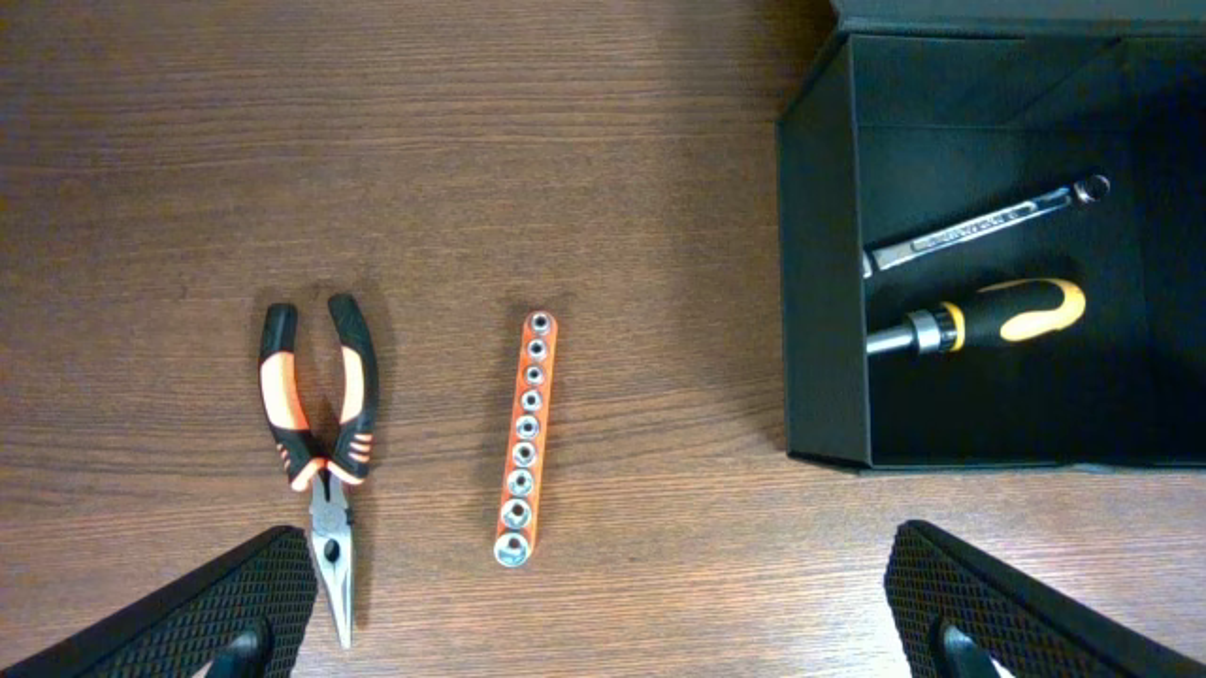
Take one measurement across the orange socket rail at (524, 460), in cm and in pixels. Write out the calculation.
True span: about 12.0 cm
Edges: (511, 566), (543, 312)
Span in pixels = sqrt((543 - 511)^2 + (566 - 312)^2) = 256 px
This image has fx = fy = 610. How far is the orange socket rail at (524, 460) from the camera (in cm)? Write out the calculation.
Depth = focal length * true span / span in pixels = 610 * 12.0 / 256 = 28.6 cm
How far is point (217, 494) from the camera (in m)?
0.30
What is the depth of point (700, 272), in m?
0.32
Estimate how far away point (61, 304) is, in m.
0.31
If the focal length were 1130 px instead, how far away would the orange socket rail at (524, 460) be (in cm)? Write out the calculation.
Depth = focal length * true span / span in pixels = 1130 * 12.0 / 256 = 53.0 cm
